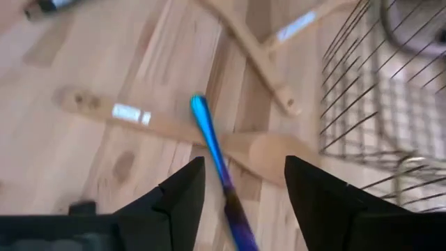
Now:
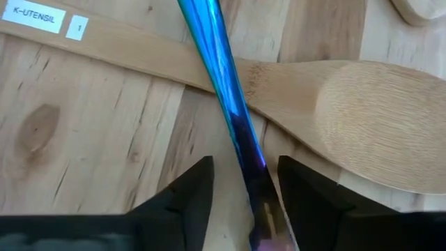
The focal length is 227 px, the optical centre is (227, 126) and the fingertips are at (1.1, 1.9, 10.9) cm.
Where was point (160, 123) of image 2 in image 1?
[182, 160]
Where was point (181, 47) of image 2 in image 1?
[192, 127]
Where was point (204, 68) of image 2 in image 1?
[202, 136]
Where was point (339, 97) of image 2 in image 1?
[259, 147]
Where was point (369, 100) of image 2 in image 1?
[272, 149]
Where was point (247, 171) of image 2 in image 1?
[223, 179]
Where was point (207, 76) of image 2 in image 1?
[203, 139]
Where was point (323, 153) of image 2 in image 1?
[254, 171]
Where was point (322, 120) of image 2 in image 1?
[252, 157]
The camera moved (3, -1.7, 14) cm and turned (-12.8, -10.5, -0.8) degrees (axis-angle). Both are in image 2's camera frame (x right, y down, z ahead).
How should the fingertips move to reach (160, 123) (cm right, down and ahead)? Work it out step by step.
Match in image 1: (182, 160)
Lens distortion: small
With the camera's turn undone = (182, 160) rotated by (12.8, 10.5, 0.8) degrees = (224, 108)
Parallax in x = 224 - 160 = 64 px
Pixels from centre = 224 - 227 = -3 px
Depth = (focal length * move right - pixels from centre * move ahead) / parallax = (227 * 3 - (-3) * 14) / 64 = (681 - (-42)) / 64 = 723 / 64 = 11.3 cm
Right of the camera = (x - centre x) * depth / focal length = (160 - 227) * 11.3 / 227 = -3.3 cm
Down from the camera = (y - centre y) * depth / focal length = (123 - 126) * 11.3 / 227 = -0.1 cm
Offset = (right, down, depth) - fingertips = (-3.3, -0.1, 11.3) - (1.1, 1.9, 10.9) = (-4.4, -2.0, 0.4) cm
Would closing now pinch that exact spot? maybe
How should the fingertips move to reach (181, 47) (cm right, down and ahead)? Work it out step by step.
Match in image 1: (192, 127)
Lens distortion: small
With the camera's turn undone = (192, 127) rotated by (12.8, 10.5, 0.8) degrees = (234, 75)
Parallax in x = 234 - 181 = 53 px
Pixels from centre = 234 - 227 = 7 px
Depth = (focal length * move right - pixels from centre * move ahead) / parallax = (227 * 3 - 7 * 14) / 53 = (681 - 98) / 53 = 583 / 53 = 11.0 cm
Right of the camera = (x - centre x) * depth / focal length = (181 - 227) * 11.0 / 227 = -2.2 cm
Down from the camera = (y - centre y) * depth / focal length = (47 - 126) * 11.0 / 227 = -3.8 cm
Offset = (right, down, depth) - fingertips = (-2.2, -3.8, 11.0) - (1.1, 1.9, 10.9) = (-3.3, -5.7, 0.1) cm
Would closing now pinch that exact spot? no
